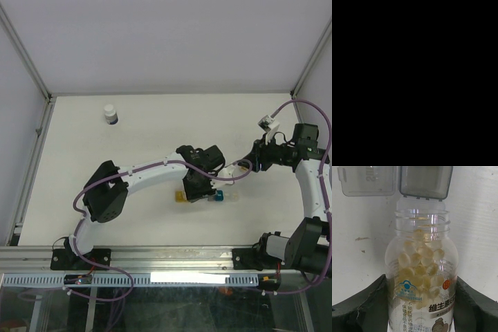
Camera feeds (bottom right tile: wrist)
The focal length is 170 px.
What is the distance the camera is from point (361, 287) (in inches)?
8.89

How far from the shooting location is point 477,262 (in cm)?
19.3

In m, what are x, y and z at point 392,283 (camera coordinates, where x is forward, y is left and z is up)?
(0.107, 0.014, -0.022)

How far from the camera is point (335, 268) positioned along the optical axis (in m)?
0.210

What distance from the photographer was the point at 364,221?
0.572ft

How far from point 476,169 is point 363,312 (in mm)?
138

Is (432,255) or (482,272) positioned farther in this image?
(482,272)

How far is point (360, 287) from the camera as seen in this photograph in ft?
0.741

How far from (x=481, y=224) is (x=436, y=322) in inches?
4.26

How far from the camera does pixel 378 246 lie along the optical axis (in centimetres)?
18.9

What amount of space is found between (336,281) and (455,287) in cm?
16.9

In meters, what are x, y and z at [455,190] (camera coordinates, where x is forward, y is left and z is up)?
(0.152, -0.037, 0.052)

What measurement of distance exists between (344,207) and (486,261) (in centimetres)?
16.2

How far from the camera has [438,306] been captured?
0.104 m

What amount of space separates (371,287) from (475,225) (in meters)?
0.118

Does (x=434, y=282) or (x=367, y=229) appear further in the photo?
(x=367, y=229)

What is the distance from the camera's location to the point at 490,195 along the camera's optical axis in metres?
0.152

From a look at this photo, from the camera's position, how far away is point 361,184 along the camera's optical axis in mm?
119

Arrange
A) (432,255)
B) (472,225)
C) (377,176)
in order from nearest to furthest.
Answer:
(432,255) < (377,176) < (472,225)

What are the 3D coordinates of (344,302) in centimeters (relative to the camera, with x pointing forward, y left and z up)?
(8.5, 3.5, -2.7)

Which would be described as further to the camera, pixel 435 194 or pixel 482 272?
pixel 482 272

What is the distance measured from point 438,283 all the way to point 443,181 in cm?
7.8

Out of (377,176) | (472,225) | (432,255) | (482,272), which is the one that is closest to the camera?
(432,255)
